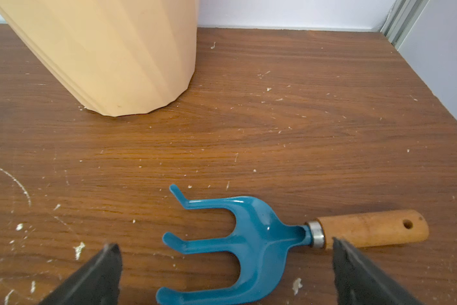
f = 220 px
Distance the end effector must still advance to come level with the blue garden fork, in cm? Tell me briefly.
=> 5.5 centimetres or so.
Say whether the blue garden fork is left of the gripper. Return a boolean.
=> false
